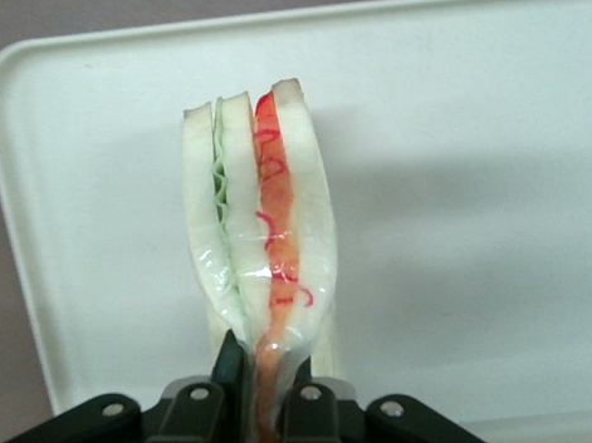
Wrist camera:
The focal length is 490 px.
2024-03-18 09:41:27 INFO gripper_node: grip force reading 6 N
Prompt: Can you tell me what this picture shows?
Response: A gripper is closed around a sandwich in clear wrapping, with a pale, round-cornered tray behind it.

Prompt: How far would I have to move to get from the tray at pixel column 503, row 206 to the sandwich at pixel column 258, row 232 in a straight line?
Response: 7 in.

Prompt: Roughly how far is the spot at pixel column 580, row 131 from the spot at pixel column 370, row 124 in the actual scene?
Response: 4 in.

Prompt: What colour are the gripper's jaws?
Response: The gripper's jaws are black.

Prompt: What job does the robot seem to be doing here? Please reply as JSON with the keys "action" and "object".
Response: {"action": "gripping or handling", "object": "wrapped sandwich"}

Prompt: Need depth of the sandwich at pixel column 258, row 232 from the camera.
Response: 6 in.

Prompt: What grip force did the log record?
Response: 6 N

